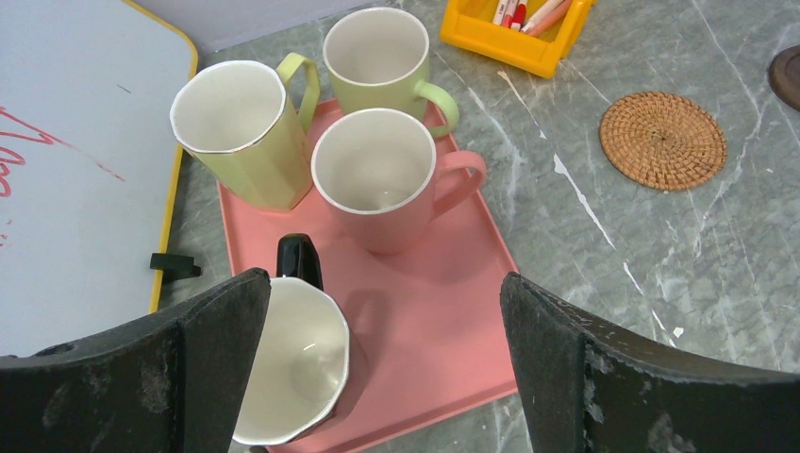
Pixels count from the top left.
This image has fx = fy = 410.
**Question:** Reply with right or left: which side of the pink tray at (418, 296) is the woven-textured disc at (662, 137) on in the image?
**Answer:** right

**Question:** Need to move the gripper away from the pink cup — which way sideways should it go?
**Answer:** right

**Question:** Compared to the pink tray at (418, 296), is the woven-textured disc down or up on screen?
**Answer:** up

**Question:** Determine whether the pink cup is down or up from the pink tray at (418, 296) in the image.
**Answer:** up

